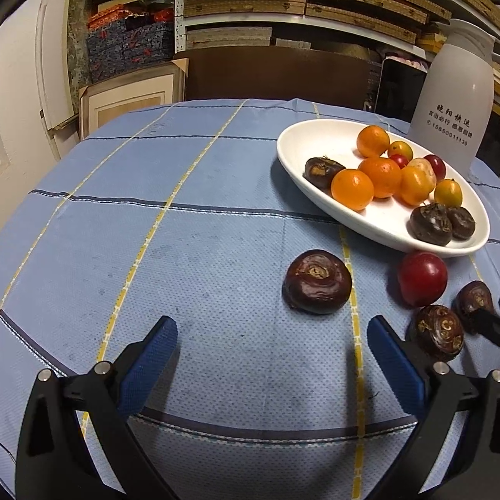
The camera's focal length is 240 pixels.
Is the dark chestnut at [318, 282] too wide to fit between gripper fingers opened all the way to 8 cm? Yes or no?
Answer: No
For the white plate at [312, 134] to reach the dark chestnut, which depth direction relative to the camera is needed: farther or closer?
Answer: closer
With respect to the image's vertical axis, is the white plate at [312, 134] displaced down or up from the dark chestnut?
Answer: up
